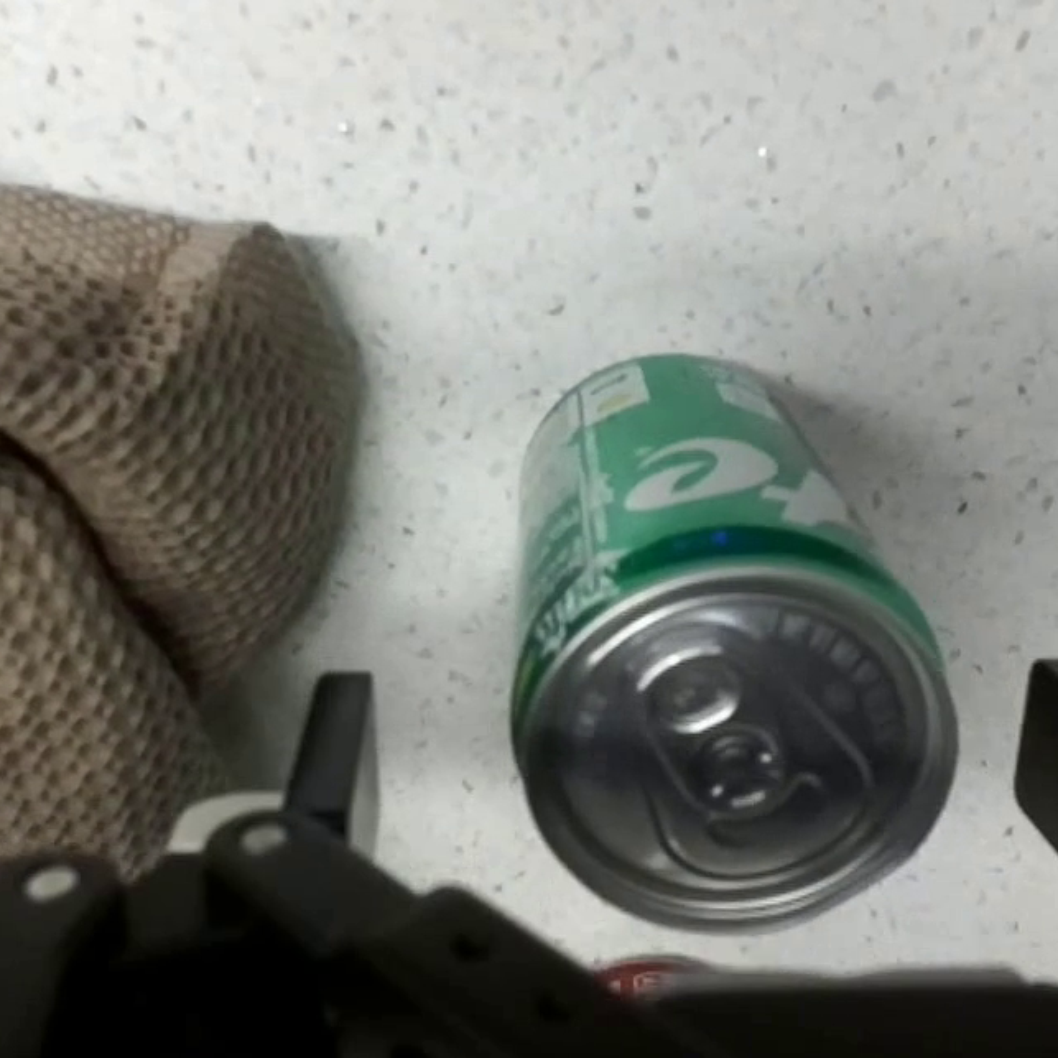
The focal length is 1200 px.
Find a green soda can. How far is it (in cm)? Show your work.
Pixel: (736, 729)
Edge pixels: (512, 690), (905, 589)
Apparent span = √((905 - 512)² + (690 - 589)²) = 406 px
Actual span ≈ 4.9 cm
Depth = focal length × actual span / apparent span = 1200 × 4.9 / 406 = 14.5 cm
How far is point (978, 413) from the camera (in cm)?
23.8
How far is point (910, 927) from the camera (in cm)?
29.2
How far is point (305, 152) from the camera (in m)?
0.22
